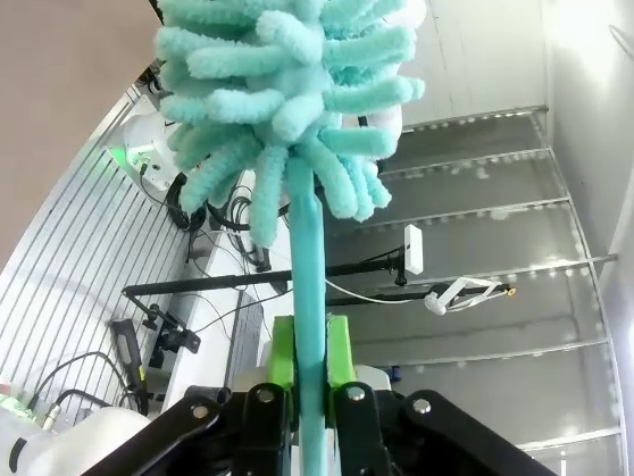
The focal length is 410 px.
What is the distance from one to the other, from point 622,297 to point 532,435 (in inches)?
44.67

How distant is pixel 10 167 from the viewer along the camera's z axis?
0.509 meters

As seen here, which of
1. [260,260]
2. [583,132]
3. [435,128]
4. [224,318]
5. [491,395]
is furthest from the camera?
[435,128]

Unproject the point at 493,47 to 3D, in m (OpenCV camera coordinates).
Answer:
(1.484, -1.586, 2.973)

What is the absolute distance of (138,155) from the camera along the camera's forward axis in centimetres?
94.2

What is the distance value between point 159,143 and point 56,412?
2.182ft

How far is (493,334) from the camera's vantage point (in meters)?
2.535

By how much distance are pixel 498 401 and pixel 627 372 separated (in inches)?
36.04

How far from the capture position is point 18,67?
0.501m

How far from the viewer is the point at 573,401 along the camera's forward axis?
6.853 ft

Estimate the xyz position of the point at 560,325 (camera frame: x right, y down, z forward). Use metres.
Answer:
(1.640, 0.586, 2.397)

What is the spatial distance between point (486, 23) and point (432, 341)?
98.05 inches

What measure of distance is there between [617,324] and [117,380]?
289.2cm

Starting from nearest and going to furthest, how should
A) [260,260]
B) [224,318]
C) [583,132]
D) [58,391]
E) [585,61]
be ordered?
1. [58,391]
2. [224,318]
3. [260,260]
4. [585,61]
5. [583,132]

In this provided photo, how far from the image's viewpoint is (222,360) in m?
1.093

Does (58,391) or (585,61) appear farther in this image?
(585,61)

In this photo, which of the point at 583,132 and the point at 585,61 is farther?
the point at 583,132

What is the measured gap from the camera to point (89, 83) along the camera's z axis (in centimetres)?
64.8

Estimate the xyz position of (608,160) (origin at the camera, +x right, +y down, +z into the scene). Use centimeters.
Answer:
(212.1, -55.5, 243.5)

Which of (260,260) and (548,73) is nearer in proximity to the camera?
(260,260)

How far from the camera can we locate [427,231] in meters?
3.150

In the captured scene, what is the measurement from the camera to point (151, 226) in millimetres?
1002

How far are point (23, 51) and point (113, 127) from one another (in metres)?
0.365
